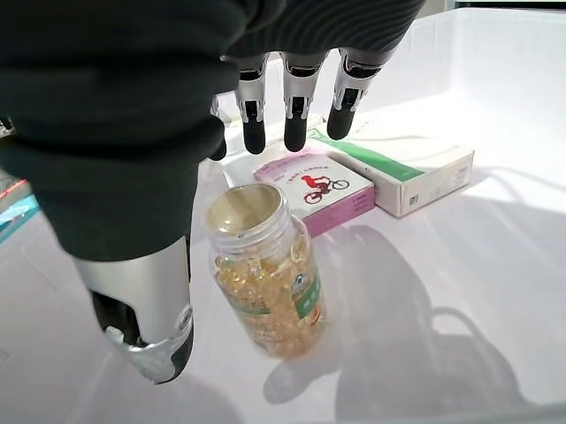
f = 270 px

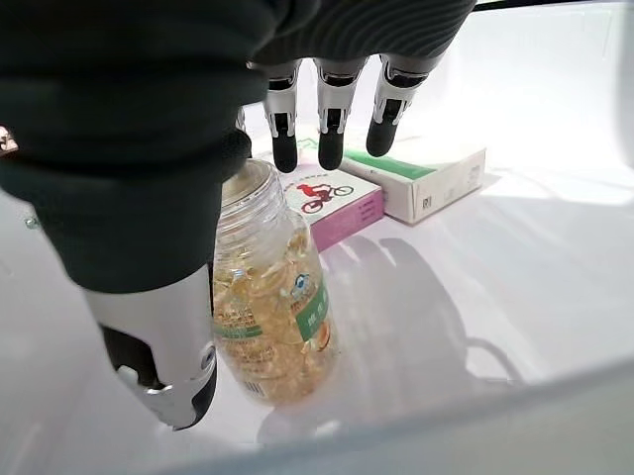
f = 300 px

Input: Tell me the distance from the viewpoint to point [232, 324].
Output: 103 mm
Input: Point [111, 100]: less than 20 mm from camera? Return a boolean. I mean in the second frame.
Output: false
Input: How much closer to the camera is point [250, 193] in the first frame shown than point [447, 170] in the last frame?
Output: 72 mm
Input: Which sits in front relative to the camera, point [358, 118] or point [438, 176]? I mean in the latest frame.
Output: point [438, 176]
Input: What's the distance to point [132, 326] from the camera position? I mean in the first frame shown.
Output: 67 mm
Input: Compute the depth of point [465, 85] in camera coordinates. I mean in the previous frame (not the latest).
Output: 362 mm
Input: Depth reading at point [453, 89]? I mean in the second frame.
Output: 383 mm
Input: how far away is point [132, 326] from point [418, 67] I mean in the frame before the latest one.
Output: 435 mm
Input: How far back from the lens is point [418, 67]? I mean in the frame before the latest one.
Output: 366 mm
